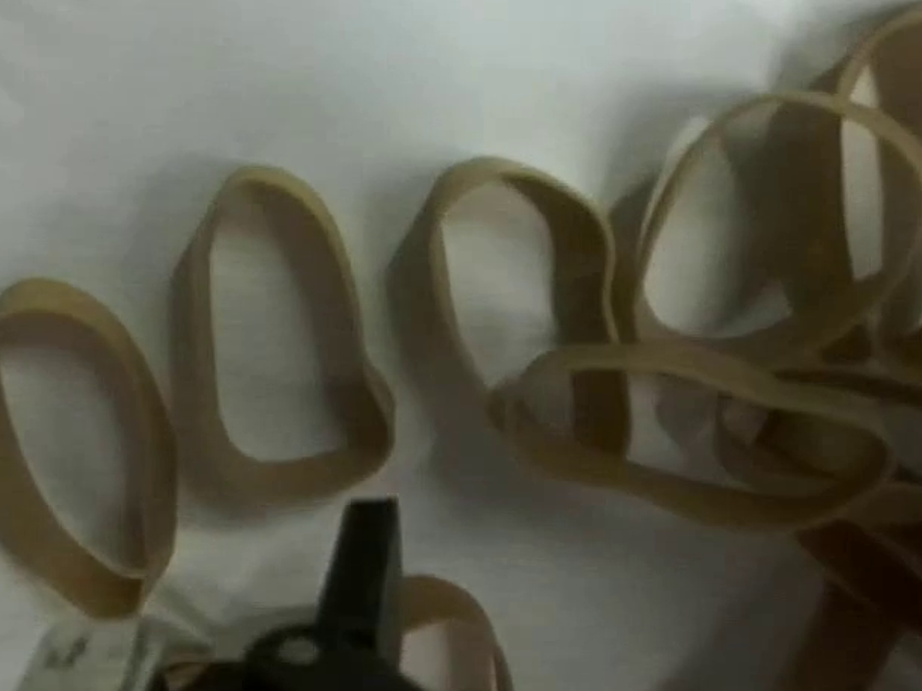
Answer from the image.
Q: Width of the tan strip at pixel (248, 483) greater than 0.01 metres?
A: Yes.
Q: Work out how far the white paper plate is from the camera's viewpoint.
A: 0.155 metres.
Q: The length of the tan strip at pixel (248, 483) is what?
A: 0.050 metres.
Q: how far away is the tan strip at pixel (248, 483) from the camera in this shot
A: 0.182 metres.
